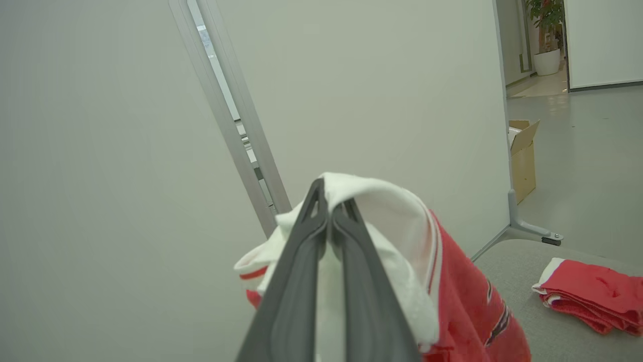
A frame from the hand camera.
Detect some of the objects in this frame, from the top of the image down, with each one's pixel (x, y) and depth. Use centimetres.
white partition panel: [408, 94]; 72.4 cm
white partition panel: [127, 213]; 45.7 cm

